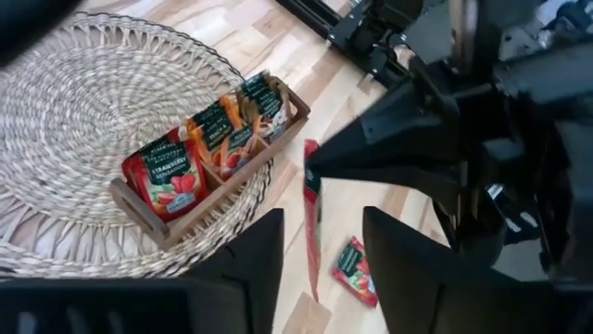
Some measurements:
Swinging the camera to the left, is the wooden divided tray seen at (165, 232) lost from view later or earlier than the middle of the current shot?
(1) later
(2) earlier
(1) later

Suppose two grippers wait at opposite side edges of the image. Which one, right or left, has the longer reach to the wooden divided tray seen at (165, 232)?
(1) right
(2) left
(1) right

